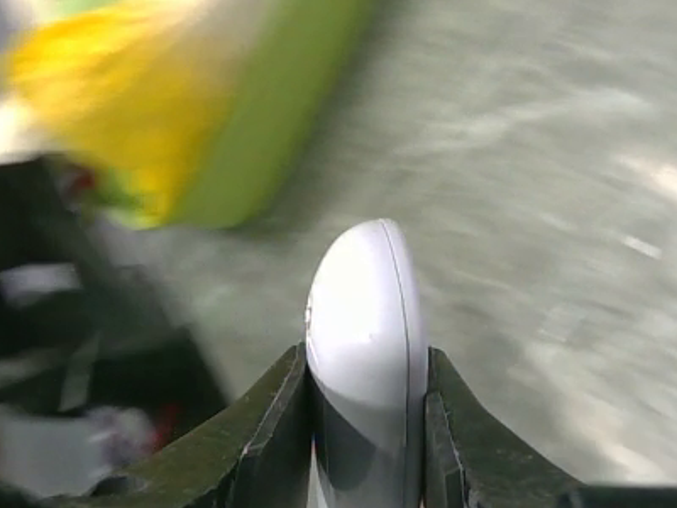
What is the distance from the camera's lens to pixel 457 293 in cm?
36.6

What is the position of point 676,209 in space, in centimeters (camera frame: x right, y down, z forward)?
(15.1, -2.0, 28.7)

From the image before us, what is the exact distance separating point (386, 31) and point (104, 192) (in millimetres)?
243

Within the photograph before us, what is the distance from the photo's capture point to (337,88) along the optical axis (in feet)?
1.63

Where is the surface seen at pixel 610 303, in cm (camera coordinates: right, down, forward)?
(12.6, 2.3, 29.8)

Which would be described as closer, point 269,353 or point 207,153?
point 207,153

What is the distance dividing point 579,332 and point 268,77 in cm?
26.4

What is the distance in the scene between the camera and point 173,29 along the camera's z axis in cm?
40.6

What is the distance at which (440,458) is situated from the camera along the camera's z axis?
85 mm

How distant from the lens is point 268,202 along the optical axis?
518mm

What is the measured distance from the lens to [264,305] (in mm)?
496

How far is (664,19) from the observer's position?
0.32m

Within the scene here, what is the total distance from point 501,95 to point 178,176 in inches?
8.23

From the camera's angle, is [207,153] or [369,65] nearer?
[207,153]

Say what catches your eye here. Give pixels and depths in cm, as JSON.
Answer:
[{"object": "remote control", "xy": [366, 369], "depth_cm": 11.9}]

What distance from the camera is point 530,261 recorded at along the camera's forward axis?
1.103 feet

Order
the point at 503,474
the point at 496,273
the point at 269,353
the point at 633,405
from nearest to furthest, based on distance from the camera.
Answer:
1. the point at 503,474
2. the point at 633,405
3. the point at 496,273
4. the point at 269,353
